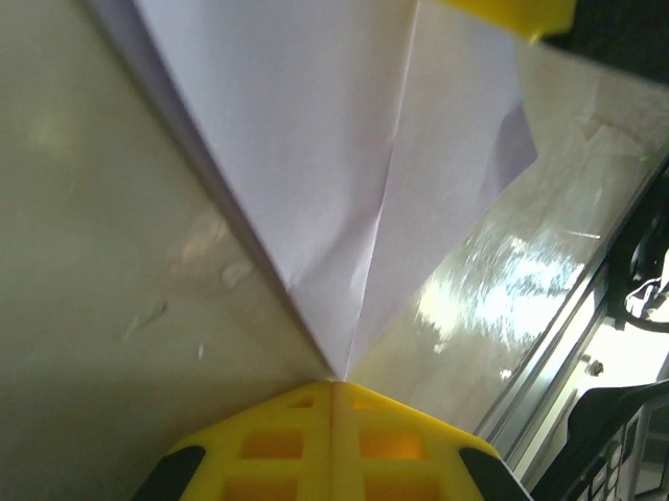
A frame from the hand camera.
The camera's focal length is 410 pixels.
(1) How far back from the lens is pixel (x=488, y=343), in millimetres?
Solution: 148
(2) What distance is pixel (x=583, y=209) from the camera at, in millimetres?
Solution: 180
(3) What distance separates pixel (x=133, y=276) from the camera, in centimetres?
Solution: 6.1
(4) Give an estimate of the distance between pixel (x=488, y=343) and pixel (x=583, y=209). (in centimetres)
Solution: 8.2
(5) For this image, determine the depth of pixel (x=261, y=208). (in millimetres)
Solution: 72
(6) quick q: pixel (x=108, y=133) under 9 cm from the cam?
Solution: yes
